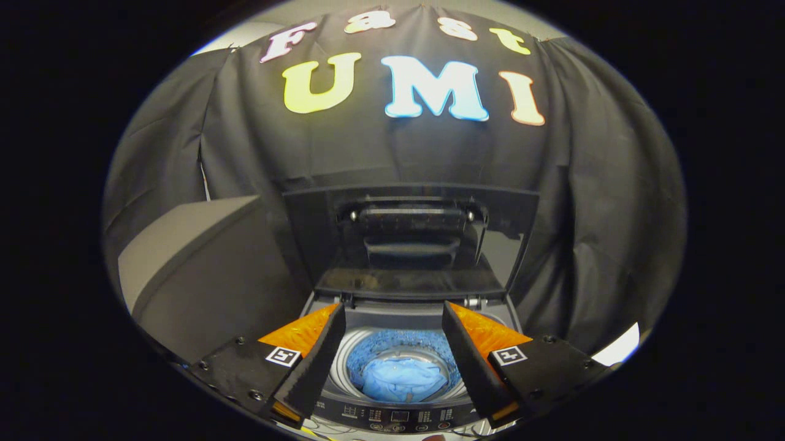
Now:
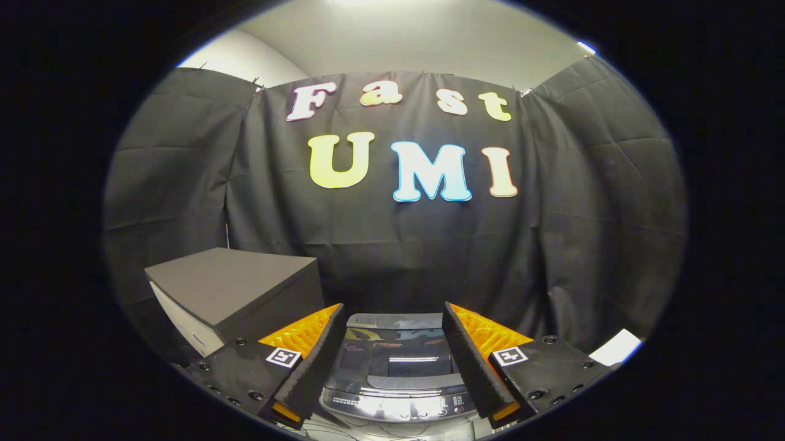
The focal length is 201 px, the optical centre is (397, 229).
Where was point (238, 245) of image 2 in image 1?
[217, 194]
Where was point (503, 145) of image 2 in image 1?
[524, 73]
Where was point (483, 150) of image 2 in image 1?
[501, 73]
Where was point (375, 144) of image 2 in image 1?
[361, 62]
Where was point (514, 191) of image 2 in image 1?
[540, 120]
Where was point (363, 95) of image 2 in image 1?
[348, 25]
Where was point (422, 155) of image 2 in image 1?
[423, 68]
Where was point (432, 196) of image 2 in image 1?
[437, 111]
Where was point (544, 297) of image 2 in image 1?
[568, 254]
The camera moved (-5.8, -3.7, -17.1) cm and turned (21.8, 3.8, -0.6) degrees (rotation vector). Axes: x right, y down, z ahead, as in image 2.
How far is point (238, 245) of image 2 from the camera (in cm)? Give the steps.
In image 1: (217, 194)
Lens distortion: too large to triangulate
Depth ~ 75.7 cm
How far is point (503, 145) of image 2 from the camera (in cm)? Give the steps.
In image 1: (524, 73)
Lens distortion: too large to triangulate
Depth ~ 85.6 cm
